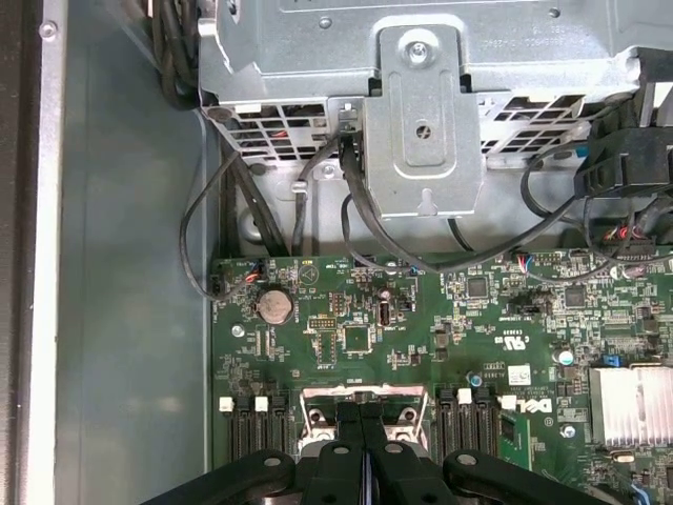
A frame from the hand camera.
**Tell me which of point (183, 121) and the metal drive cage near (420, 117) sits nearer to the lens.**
the metal drive cage near (420, 117)

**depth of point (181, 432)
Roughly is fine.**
21 cm

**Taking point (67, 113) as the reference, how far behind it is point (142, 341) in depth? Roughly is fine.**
5 cm

